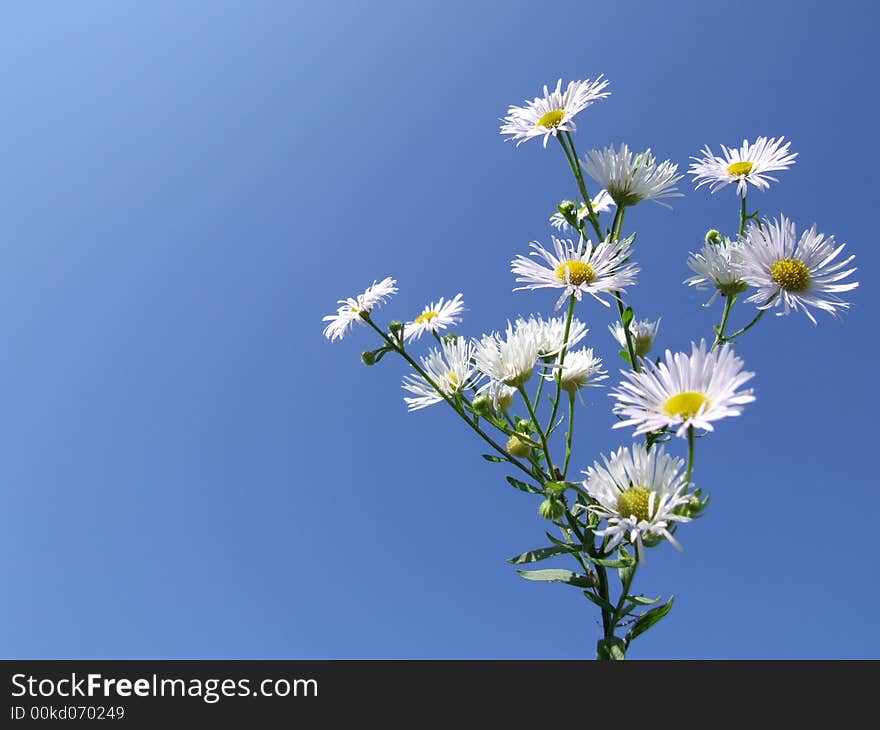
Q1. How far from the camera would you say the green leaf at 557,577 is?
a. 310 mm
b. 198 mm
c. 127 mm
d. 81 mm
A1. c. 127 mm

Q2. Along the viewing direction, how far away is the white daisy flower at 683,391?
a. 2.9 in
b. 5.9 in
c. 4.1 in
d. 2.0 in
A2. c. 4.1 in

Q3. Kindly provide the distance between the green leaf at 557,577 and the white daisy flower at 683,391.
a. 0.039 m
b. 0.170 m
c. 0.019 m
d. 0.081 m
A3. a. 0.039 m

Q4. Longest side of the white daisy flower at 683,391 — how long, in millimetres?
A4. 18 mm

